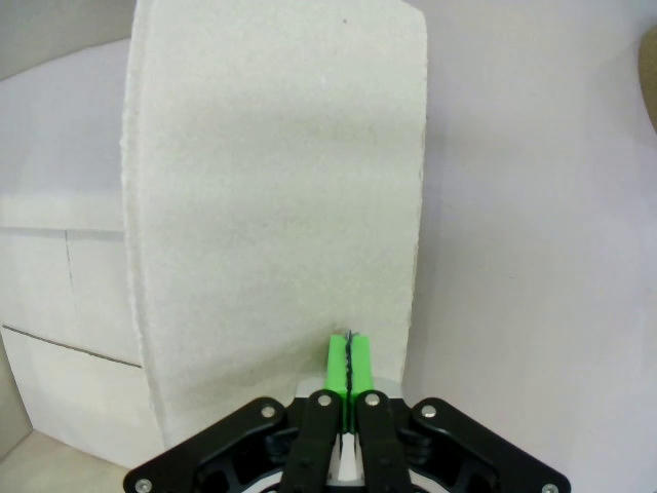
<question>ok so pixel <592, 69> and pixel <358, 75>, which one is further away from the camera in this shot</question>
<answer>Pixel <592, 69>.</answer>
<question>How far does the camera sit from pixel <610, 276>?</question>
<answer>About 191 millimeters.</answer>
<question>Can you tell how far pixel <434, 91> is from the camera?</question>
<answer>About 178 millimeters.</answer>
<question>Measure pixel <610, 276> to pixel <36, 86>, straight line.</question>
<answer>About 424 millimeters.</answer>
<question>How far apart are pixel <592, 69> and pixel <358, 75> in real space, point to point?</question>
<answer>About 163 millimeters.</answer>
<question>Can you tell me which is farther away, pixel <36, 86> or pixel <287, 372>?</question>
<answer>Pixel <36, 86>.</answer>
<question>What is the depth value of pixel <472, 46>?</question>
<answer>About 170 millimeters.</answer>
